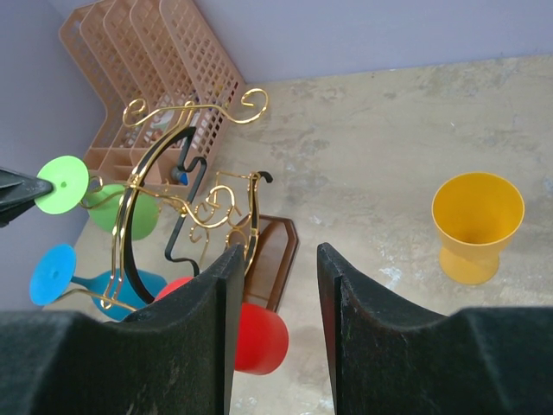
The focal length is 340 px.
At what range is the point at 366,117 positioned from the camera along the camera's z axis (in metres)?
0.656

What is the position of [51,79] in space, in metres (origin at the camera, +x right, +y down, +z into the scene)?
(-0.553, -0.316, 0.802)

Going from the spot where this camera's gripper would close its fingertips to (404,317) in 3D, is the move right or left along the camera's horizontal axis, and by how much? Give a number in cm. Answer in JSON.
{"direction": "right", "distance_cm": 2.6}

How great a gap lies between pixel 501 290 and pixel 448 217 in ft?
0.486

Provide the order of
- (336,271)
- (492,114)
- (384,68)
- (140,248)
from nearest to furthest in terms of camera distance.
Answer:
(336,271) → (492,114) → (384,68) → (140,248)

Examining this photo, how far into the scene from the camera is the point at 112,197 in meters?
0.430

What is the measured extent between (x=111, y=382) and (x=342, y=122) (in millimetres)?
678

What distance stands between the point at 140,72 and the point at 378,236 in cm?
64.1

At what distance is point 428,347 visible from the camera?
44mm

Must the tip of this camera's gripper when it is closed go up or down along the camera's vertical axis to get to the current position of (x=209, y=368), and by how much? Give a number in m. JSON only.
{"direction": "down", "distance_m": 0.021}

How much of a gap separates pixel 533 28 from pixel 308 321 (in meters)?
0.594

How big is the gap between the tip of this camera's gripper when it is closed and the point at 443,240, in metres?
0.277

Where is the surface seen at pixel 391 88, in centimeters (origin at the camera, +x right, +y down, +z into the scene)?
(21.5, -24.2, 66.2)

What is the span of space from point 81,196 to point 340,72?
0.572 meters

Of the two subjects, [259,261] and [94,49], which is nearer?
[259,261]

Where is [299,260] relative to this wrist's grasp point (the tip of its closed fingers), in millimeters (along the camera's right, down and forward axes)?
(30, 67, 432)

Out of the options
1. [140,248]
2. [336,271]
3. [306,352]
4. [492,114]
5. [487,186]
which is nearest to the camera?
[336,271]

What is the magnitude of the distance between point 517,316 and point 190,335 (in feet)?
0.171

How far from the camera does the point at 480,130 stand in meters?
0.553

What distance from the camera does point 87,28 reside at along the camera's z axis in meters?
0.728

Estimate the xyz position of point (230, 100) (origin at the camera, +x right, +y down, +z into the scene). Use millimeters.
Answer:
(-123, -264, 803)

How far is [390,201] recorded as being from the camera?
56.2 cm

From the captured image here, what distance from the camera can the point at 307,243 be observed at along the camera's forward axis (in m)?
0.589

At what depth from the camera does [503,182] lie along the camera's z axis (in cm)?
34.2

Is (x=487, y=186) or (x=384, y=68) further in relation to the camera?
(x=384, y=68)

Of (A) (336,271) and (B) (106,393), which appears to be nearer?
(B) (106,393)

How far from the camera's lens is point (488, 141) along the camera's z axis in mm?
540
